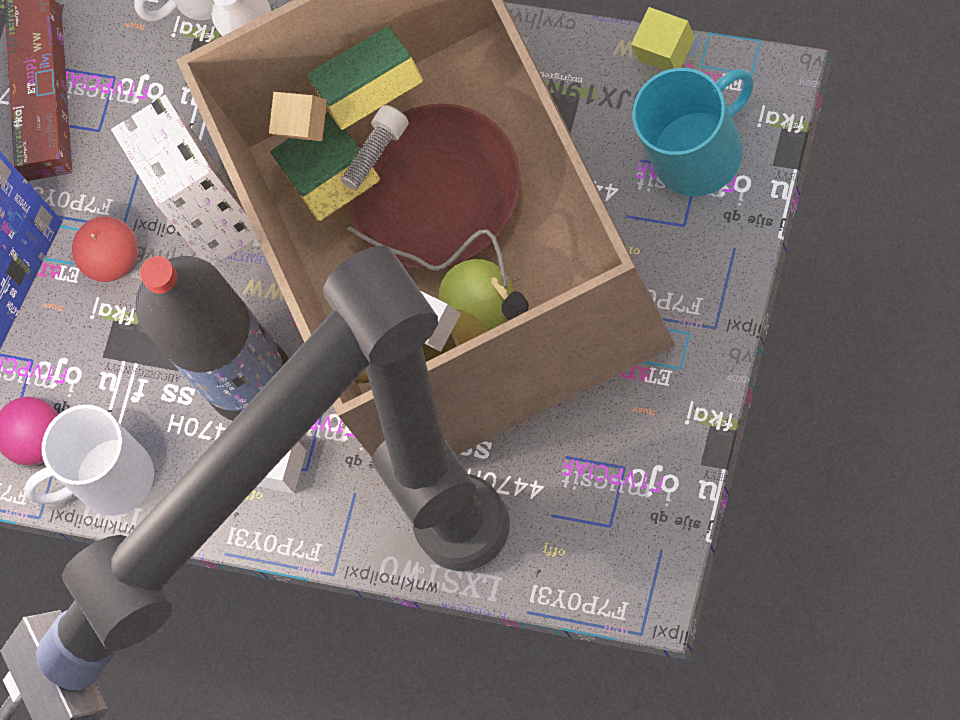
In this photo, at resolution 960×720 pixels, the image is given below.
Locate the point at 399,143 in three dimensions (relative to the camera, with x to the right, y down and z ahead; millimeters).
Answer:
(-79, -212, 3834)

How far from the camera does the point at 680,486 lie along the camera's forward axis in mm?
3681

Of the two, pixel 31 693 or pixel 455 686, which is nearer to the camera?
pixel 31 693

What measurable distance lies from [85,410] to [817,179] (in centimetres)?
115.2

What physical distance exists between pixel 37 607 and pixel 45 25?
907 millimetres

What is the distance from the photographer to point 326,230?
12.604ft

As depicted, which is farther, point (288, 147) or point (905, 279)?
point (905, 279)

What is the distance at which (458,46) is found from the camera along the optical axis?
3.875 metres

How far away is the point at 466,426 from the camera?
368.7 cm

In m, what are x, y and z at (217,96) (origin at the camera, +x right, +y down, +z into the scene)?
(-0.253, -0.254, 3.770)

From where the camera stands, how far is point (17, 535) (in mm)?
4624

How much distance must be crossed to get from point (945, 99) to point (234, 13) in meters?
1.085

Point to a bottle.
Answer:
[206,331]

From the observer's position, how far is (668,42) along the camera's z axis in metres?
3.783

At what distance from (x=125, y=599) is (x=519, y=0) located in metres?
1.578

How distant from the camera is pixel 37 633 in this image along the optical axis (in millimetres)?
3426

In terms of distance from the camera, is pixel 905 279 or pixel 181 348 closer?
pixel 181 348

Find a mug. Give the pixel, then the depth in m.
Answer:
(691, 128), 3.791 m

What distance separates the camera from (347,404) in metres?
3.542
